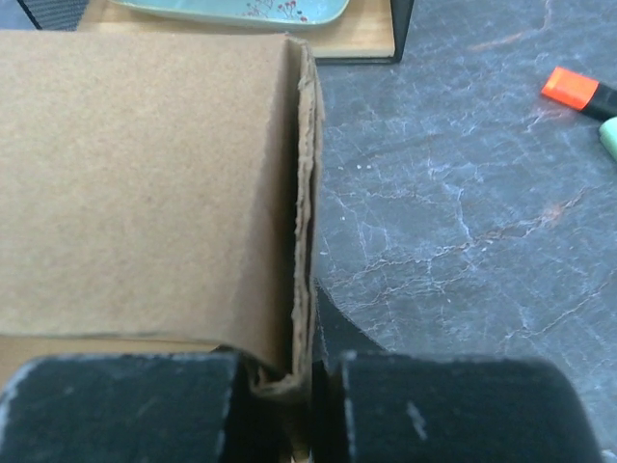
- Is the orange marker near 578,92 at less than 17 centimeters from the camera?
= No
- I need to know: is the point at 13,140 over 3.7 centimeters from the camera?
= Yes
- How far away does the point at 223,232 sit from the point where this was shot, in cm? Leave out the unit.
= 6.4
- In three-dimensional space, how far apart are the orange marker near 578,92 and the point at 587,370, in cm? Leave out the unit.
= 20.2
- The point at 452,275 is how far from the camera, in cm? Leave out the unit.
= 23.6
- Find the depth of the point at 342,251. Report lengths in cm. Leave out the unit.
= 24.6
- Please tell me the depth of the point at 587,370 as seen from the camera. Report lengths in cm. Leave out the unit.
= 20.8
